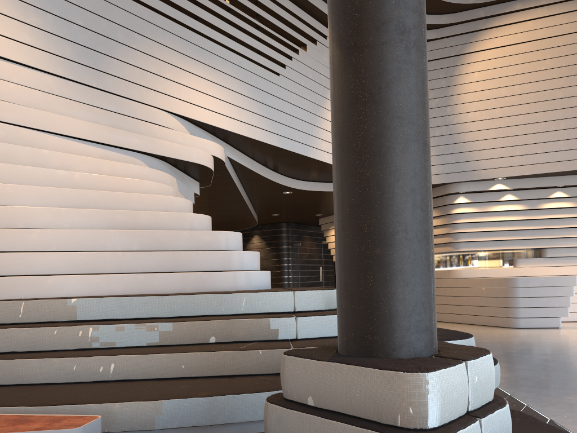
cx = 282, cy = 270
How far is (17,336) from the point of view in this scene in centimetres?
331

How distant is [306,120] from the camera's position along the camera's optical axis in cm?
768

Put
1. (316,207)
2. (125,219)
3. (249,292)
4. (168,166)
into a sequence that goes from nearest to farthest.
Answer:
(249,292) → (125,219) → (168,166) → (316,207)

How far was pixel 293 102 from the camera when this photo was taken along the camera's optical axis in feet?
24.3

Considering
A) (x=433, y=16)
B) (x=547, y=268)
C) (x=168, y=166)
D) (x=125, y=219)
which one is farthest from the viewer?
(x=547, y=268)

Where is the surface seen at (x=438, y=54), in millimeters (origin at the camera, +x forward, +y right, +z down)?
(9307, 2921, -4031)

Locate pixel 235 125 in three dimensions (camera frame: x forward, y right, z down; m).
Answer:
(6.35, -0.61, -1.85)

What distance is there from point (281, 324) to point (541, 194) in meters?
7.62

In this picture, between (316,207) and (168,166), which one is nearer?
(168,166)

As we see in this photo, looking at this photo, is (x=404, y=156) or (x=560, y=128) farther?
(x=560, y=128)

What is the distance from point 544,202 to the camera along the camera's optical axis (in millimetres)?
9268

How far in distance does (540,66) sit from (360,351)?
8.93 metres

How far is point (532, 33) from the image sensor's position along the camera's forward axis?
8688 millimetres

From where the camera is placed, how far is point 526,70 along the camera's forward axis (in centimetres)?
875

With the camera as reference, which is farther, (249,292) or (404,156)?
(249,292)

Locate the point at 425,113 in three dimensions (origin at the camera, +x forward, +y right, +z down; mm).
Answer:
(1824, 525, -575)

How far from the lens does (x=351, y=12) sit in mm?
1801

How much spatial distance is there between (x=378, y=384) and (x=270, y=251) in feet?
44.8

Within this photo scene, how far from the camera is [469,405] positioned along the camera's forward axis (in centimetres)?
165

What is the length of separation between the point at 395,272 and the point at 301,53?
6795 millimetres

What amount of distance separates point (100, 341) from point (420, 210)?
246 centimetres

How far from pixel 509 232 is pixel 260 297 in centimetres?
747

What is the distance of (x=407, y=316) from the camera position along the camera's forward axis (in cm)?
175
